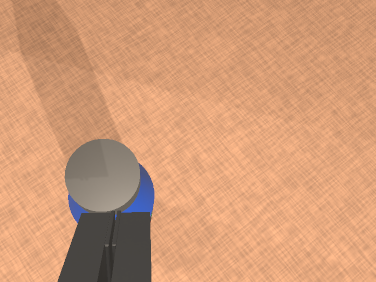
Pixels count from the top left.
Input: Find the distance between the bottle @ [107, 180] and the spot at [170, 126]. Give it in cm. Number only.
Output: 16.0
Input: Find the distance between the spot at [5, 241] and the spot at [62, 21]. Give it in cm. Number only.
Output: 19.4
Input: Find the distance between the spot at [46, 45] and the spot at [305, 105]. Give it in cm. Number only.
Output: 22.6
